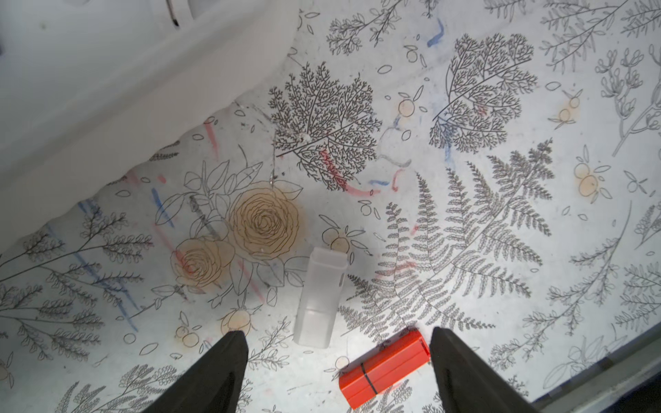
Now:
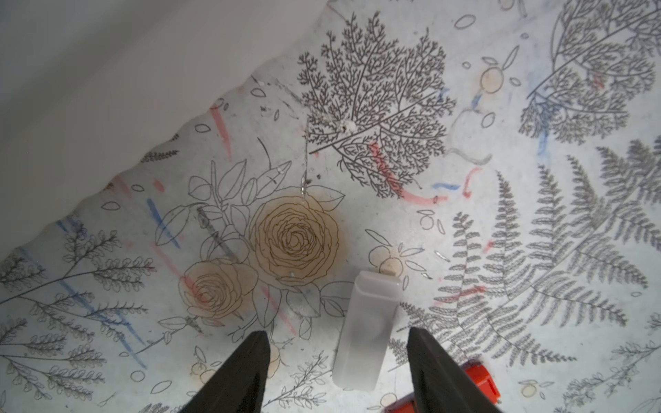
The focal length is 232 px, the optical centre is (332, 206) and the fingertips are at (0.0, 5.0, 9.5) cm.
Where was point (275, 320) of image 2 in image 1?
[248, 288]
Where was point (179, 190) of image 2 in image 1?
[177, 182]
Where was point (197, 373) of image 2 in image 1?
[180, 336]
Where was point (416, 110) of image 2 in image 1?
[353, 127]
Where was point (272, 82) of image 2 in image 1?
[250, 106]
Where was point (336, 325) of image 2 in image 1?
[296, 294]
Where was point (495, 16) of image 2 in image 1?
[405, 66]
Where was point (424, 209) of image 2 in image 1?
[363, 199]
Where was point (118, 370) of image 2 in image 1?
[114, 333]
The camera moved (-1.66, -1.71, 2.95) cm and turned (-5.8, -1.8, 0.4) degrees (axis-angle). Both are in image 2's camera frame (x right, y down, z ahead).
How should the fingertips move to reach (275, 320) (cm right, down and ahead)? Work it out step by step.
Match in image 1: (248, 288)
Lens distortion: small
With the camera's turn undone = (248, 288) rotated by (5.8, 1.8, -0.4) degrees = (259, 262)
Shift in y = 262 - 320 = -58 px
Pixels from centre = 262 - 206 = 56 px
Depth = (focal length * move down - pixels from centre * move ahead) / shift = (232 * (-1.71) - 56 * 2.95) / (-58) = (-396.72 - 165.2) / (-58) = -561.92 / (-58) = 9.7 cm
Right of the camera ~ -2.4 cm
Down from the camera ~ 4.4 cm
From the fingertips = (right, down, depth) - fingertips = (-2.4, 4.4, 9.7) - (0.0, 5.0, 9.5) = (-2.4, -0.6, 0.2) cm
Between the fingers? maybe
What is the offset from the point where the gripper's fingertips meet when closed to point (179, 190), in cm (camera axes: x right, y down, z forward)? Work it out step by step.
Match in image 1: (177, 182)
Lens distortion: small
With the camera's turn undone = (177, 182) rotated by (5.8, 1.8, -0.4) degrees = (185, 160)
Shift in y = 160 - 190 = -30 px
Pixels from centre = 160 - 206 = -46 px
Depth = (focal length * move down - pixels from centre * move ahead) / shift = (232 * (-1.71) - (-46) * 2.95) / (-30) = (-396.72 - (-135.7)) / (-30) = -261.02 / (-30) = 8.7 cm
Right of the camera = (x - centre x) * depth / focal length = (179 - 332) * 8.7 / 232 = -5.7 cm
Down from the camera = (y - centre y) * depth / focal length = (190 - 206) * 8.7 / 232 = -0.6 cm
From the fingertips = (right, down, depth) - fingertips = (-5.7, -0.6, 8.7) - (0.0, 5.0, 9.5) = (-5.7, -5.6, -0.8) cm
Between the fingers? no
